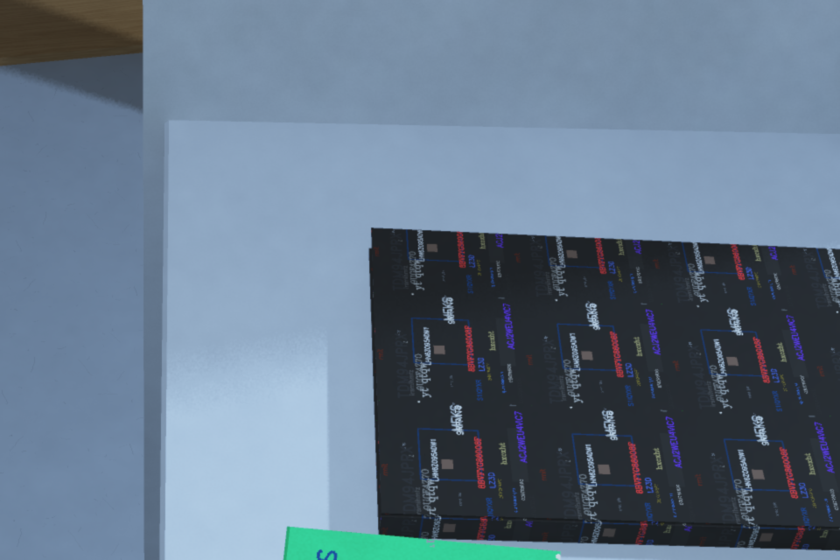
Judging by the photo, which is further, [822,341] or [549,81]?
[549,81]

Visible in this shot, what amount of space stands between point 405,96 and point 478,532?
9.86 inches

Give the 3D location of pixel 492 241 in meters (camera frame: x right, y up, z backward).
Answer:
(0.032, 0.017, -0.816)

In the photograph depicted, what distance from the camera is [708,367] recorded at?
0.773 meters

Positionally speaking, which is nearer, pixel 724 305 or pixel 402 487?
pixel 402 487

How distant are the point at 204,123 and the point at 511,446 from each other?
243mm

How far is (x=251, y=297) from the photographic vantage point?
0.794 m

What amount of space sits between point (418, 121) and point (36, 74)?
3.919ft

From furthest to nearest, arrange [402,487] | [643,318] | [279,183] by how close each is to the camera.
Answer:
[279,183] → [643,318] → [402,487]

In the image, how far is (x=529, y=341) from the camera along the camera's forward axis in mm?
773

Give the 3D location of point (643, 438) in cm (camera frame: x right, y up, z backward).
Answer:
(8.9, -6.3, -74.0)

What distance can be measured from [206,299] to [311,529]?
0.346 m

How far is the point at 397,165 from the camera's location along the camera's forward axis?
867mm

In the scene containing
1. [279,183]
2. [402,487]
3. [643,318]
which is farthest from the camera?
[279,183]

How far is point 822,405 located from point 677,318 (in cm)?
7.2

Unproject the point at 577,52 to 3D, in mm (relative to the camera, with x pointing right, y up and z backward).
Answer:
(73, 106, -869)

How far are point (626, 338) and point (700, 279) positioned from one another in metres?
0.053

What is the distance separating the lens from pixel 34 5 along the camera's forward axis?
6.795 feet

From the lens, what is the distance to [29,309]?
1.747 metres

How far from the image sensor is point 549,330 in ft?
2.557

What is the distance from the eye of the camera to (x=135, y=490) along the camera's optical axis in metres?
1.604

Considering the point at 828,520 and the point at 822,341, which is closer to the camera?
the point at 828,520

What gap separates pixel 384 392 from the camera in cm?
74.4
